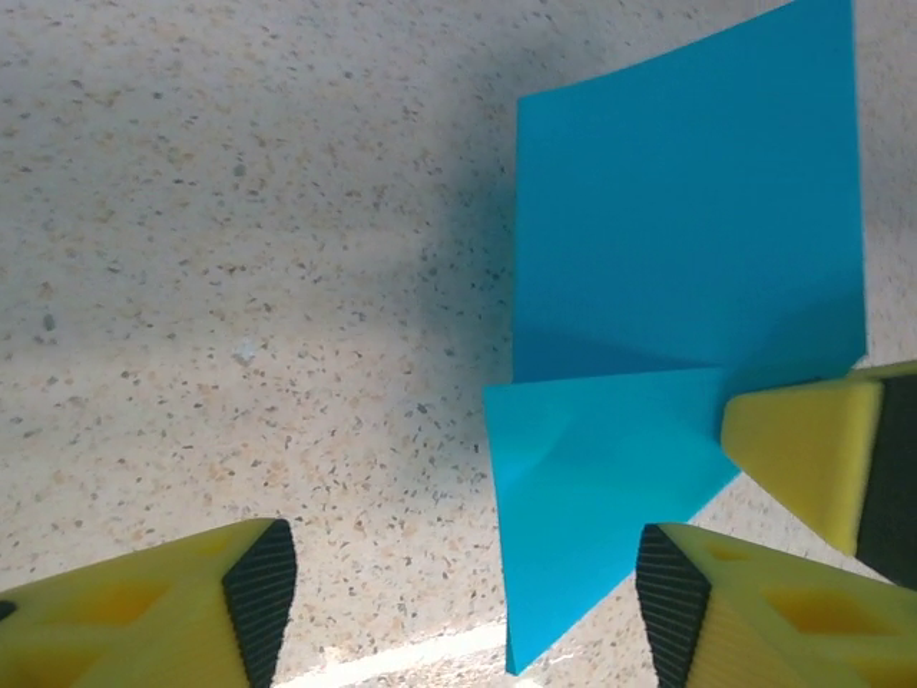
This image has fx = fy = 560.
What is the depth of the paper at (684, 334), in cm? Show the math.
Actual size: about 9.5 cm
Edges: (515, 342), (864, 327)
Size in the image = sqrt((864 - 515)^2 + (342 - 327)^2) = 349 px
Depth = focal length * actual size / size in the image = 560 * 9.5 / 349 = 15.2 cm
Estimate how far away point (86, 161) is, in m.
0.197
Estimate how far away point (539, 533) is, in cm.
16.0
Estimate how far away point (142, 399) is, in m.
0.197
